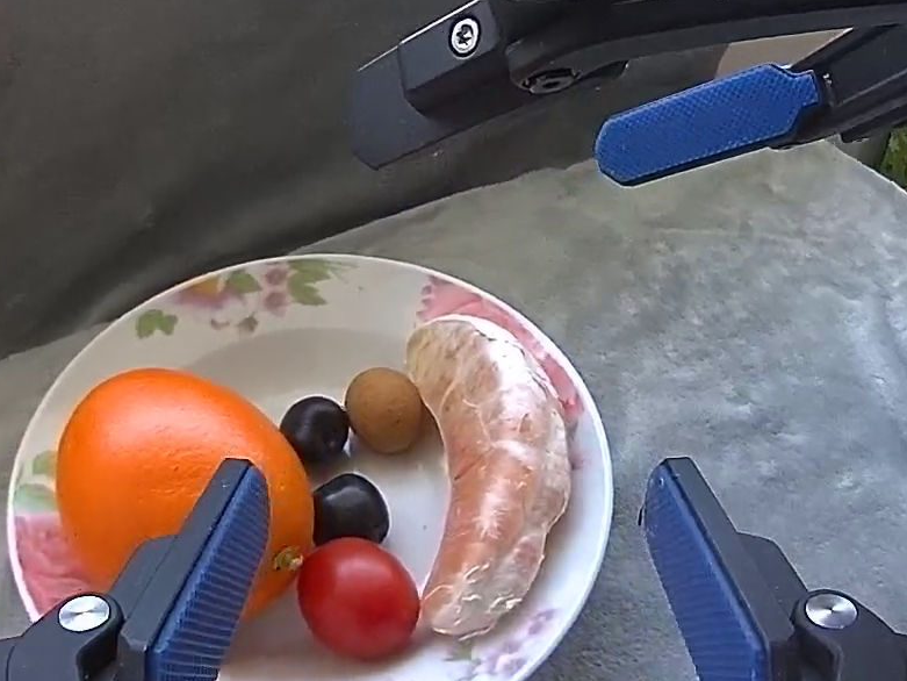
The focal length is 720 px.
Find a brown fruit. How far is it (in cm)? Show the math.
Position in the image: (384, 406)
Opposite edges: (367, 369), (403, 451)
Size in the image = √((403 - 367)² + (451 - 369)²) = 90 px
Actual size ≈ 2.9 cm
Depth = focal length × actual size / size in the image = 720 × 2.9 / 90 = 23.2 cm
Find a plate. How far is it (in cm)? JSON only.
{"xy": [287, 327], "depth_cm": 25.4}
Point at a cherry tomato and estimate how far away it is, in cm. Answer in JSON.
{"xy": [358, 600], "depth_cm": 16.4}
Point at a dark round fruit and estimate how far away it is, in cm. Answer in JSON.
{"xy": [352, 510], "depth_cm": 19.2}
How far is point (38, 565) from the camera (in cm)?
16.3
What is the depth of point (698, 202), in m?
0.35
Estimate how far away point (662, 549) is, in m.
0.10
